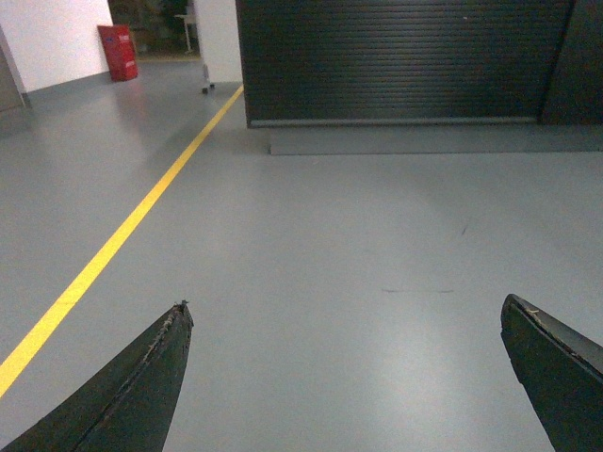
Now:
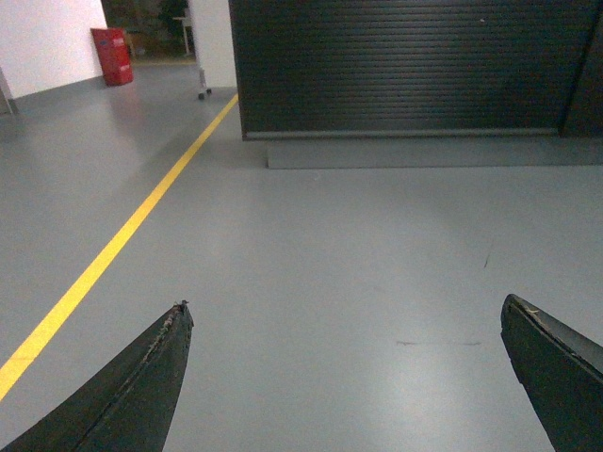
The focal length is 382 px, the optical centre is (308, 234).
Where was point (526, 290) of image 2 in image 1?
[502, 260]
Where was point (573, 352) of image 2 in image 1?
on the gripper
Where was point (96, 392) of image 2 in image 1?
on the gripper
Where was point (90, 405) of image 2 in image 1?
on the gripper
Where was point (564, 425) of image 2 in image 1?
on the gripper
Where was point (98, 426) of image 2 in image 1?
on the gripper
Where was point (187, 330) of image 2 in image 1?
on the gripper
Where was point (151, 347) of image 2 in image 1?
on the gripper
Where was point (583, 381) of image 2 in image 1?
on the gripper
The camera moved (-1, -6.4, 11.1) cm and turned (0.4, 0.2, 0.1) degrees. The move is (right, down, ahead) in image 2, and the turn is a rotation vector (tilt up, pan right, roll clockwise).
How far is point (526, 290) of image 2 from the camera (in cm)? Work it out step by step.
In image 1: (502, 260)
Lens distortion: small
Without the rotation = (502, 260) rotated by (-0.4, -0.2, -0.1) degrees = (500, 262)
Shift in y = 262 − 290 = -28 px
Pixels from centre = 262 − 234 = 28 px
Depth = (focal length × move down − pixels from centre × move ahead) / shift = (382 × (-6.4) − 28 × 11.1) / (-28) = (-2444.8 − 310.8) / (-28) = -2755.6 / (-28) = 98.4 cm
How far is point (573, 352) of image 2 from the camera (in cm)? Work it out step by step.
In image 1: it moves with the camera, so can't triangulate
Depth by eye ≈ 7.4 cm
